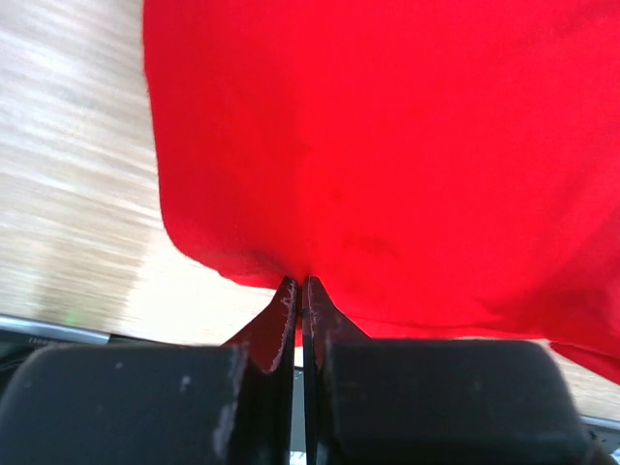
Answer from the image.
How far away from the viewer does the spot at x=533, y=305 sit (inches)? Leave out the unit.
13.3
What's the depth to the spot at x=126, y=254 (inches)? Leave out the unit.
9.5
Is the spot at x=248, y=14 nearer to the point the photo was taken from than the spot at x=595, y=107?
Yes.
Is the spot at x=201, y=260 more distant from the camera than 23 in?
No.
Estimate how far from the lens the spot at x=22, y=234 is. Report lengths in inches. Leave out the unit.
8.7
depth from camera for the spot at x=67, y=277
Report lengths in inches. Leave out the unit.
9.5
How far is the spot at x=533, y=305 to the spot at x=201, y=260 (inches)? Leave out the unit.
11.4
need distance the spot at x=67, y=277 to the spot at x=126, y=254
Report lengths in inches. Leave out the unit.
1.6
